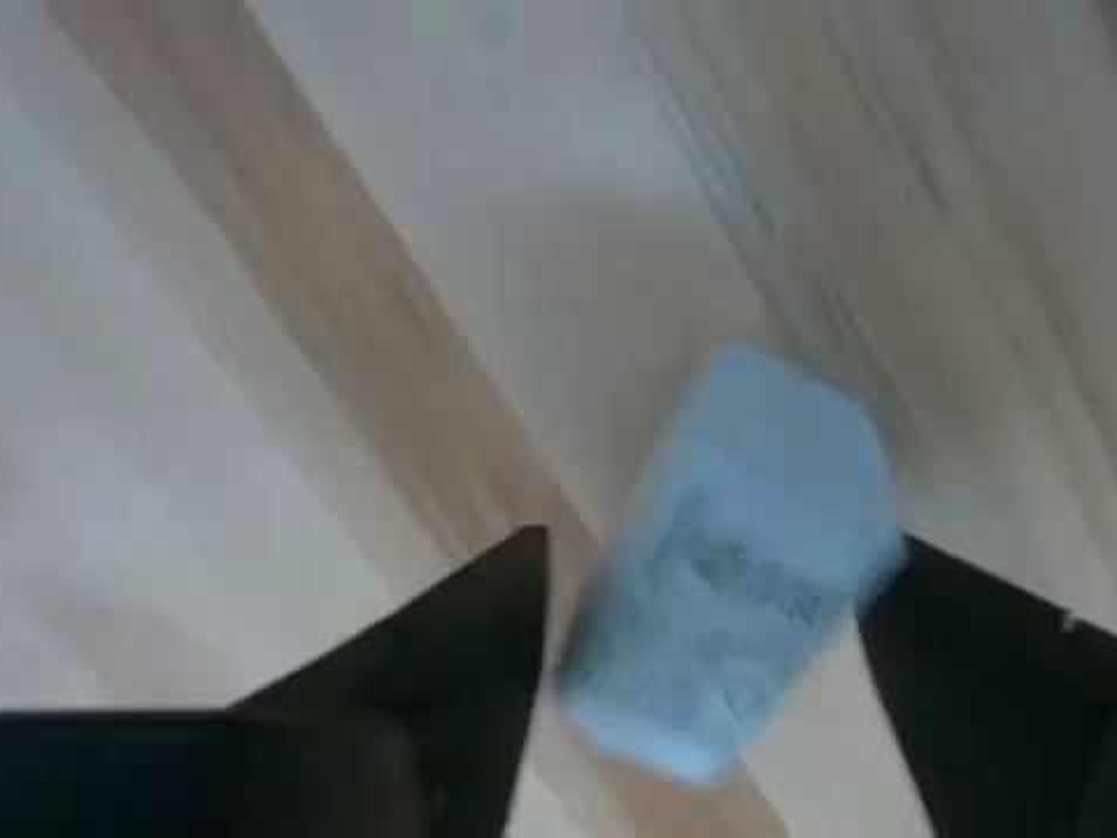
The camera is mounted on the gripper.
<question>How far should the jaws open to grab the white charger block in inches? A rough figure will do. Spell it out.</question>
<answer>One inch.</answer>
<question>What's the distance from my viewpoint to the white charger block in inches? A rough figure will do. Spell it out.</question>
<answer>Three inches.</answer>
